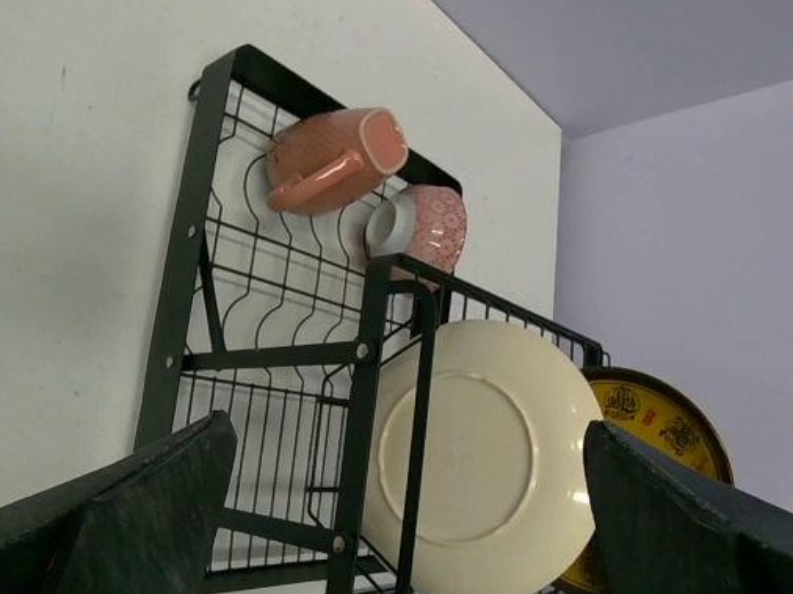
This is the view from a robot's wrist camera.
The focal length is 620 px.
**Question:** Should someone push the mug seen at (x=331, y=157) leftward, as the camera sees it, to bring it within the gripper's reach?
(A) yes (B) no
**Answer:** B

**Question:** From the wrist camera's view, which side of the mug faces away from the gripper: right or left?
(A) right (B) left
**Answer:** B

